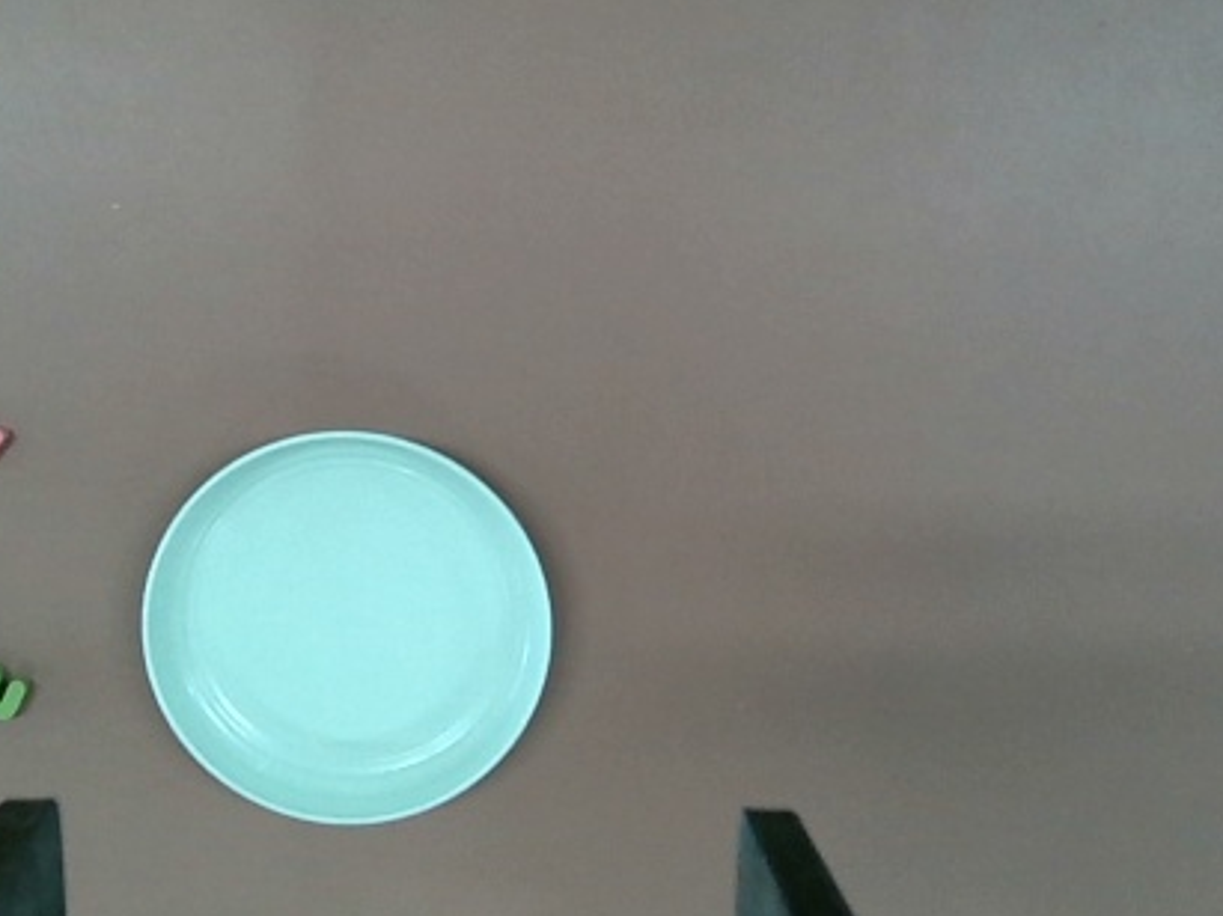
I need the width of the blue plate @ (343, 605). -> 197 mm.
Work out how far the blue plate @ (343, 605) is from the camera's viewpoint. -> 577 mm.
